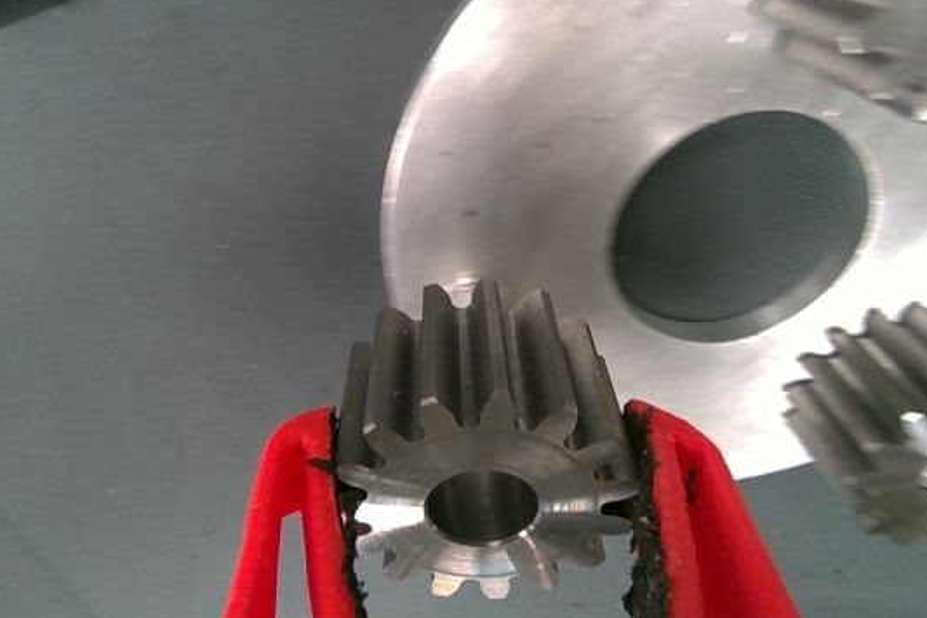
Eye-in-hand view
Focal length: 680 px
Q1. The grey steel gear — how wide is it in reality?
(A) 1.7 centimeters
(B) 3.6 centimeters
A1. B

